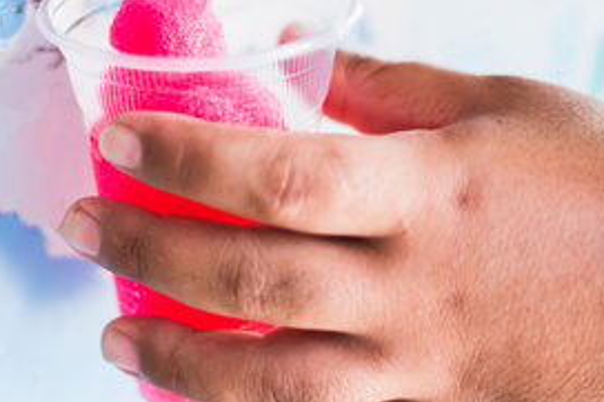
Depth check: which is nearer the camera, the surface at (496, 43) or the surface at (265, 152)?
surface at (265, 152)

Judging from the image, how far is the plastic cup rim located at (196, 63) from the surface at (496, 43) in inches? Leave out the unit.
10.4

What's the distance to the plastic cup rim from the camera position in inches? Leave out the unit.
20.1

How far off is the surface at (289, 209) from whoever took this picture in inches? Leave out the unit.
19.6

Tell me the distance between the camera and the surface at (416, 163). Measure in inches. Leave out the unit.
20.3

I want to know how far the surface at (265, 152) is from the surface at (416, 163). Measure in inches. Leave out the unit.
1.8

